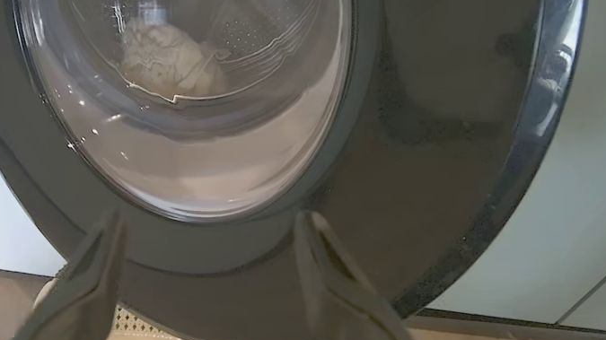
If I'm looking through this camera, how far away is the surface at (446,322)? No need to be exact.
approximately 35 in

If I'm looking through this camera, how far away is the surface at (517,283)? No need to be exact.
approximately 31 in

If I'm looking through this camera, how far away is the surface at (592,143)? No need to be exact.
approximately 24 in

If I'm looking through this camera, how far away is the surface at (584,314)? No need to be exact.
approximately 34 in

If I'm looking through this camera, how far away is the surface at (601,197)? No need to be exact.
approximately 27 in

If I'm looking through this camera, how far away is the surface at (540,295)? No need to be exact.
approximately 32 in

Give the depth of the surface at (594,337) relative to the camera. No need to be exact.
approximately 38 in

